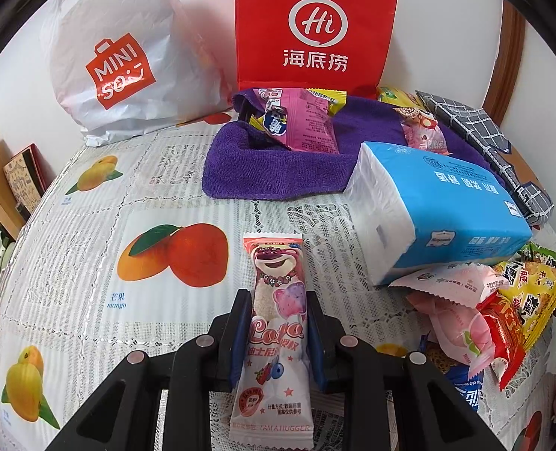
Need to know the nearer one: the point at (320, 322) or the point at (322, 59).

The point at (320, 322).

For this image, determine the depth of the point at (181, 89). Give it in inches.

Approximately 9.9 inches.

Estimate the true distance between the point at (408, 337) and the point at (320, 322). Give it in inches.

Approximately 2.8 inches.

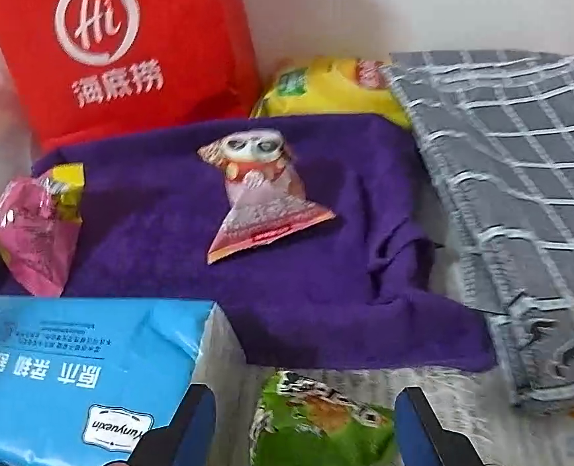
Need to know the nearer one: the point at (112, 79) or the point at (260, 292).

The point at (260, 292).

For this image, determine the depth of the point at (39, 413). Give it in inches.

Approximately 5.0 inches.

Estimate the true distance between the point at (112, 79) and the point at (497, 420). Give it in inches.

Approximately 15.1 inches.

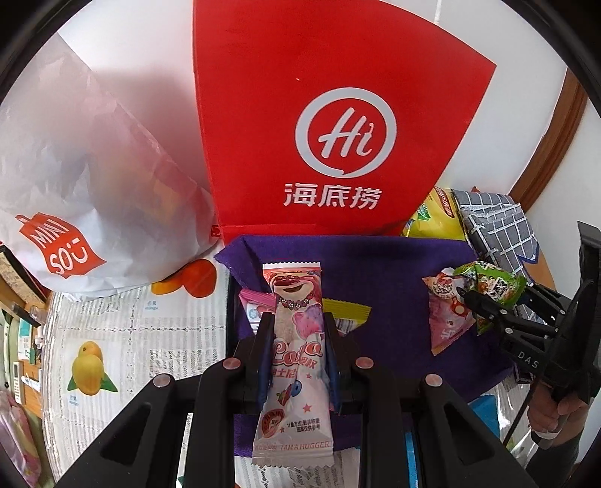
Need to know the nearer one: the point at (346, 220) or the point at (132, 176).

The point at (132, 176).

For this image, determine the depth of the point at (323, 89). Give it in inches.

Approximately 4.9 inches.

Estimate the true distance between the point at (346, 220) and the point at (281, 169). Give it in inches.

Approximately 3.7 inches.

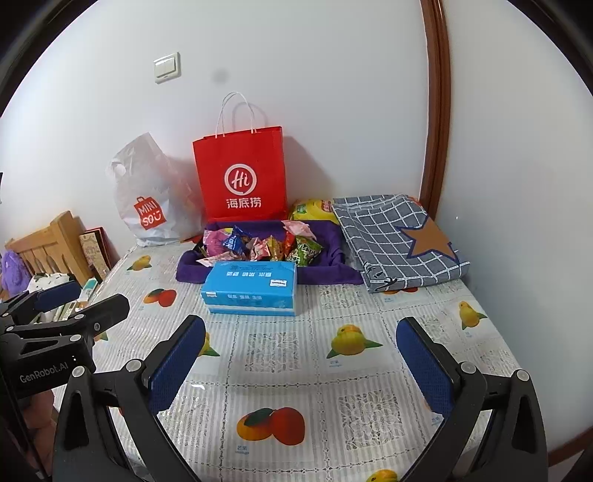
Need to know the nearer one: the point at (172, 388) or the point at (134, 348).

The point at (172, 388).

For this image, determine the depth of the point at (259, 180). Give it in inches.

Approximately 21.5 inches.

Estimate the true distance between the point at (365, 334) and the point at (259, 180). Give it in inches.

Approximately 16.8 inches.

